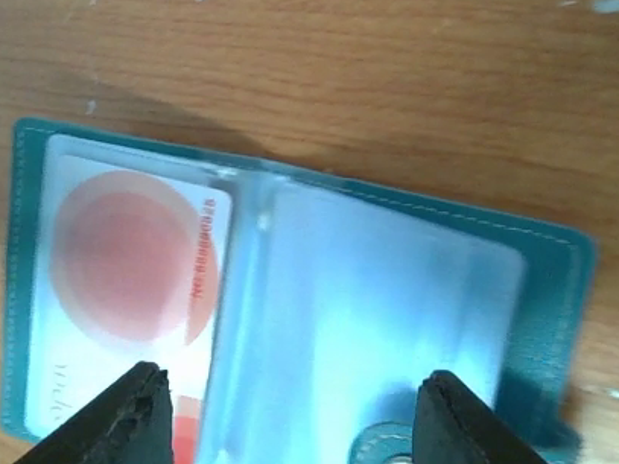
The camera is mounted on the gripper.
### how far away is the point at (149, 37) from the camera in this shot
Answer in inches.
approx. 6.8 inches

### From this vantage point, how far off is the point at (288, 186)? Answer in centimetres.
approx. 14.8 centimetres

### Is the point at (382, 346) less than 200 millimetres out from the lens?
yes

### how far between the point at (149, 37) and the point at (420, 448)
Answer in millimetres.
approx. 137 millimetres

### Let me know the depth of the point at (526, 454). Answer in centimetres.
approx. 6.8 centimetres

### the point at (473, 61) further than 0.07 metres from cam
yes

